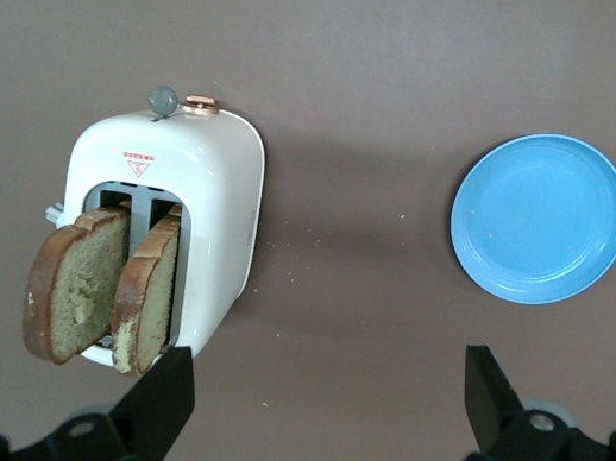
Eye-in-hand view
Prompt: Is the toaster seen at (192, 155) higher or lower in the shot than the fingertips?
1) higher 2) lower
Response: 1)

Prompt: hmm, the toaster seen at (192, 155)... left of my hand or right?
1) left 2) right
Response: 1)

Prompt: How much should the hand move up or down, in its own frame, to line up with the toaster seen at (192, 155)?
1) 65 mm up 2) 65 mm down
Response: 1)

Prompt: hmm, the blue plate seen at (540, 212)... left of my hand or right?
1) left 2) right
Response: 2)

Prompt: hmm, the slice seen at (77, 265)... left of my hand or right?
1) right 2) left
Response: 2)

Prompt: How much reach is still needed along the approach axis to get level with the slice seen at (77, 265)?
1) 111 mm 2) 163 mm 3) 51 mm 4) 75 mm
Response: 2)

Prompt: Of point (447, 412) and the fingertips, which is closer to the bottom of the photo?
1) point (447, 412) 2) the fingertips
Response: 1)

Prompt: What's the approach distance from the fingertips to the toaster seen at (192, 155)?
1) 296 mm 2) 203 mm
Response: 2)

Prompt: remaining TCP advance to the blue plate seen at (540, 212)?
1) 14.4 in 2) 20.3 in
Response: 1)

